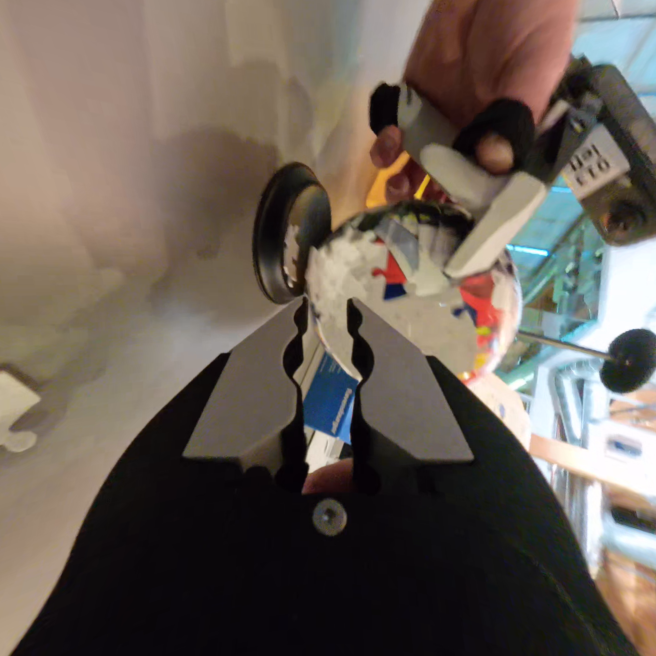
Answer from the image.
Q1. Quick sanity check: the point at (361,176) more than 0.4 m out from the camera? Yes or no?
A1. No

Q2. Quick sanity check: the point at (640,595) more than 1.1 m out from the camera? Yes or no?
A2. Yes

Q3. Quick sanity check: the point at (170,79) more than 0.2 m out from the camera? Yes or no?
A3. No

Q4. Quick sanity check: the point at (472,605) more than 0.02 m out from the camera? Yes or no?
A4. Yes

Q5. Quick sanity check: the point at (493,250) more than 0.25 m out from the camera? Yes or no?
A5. No

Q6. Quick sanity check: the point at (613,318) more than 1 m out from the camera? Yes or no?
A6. Yes

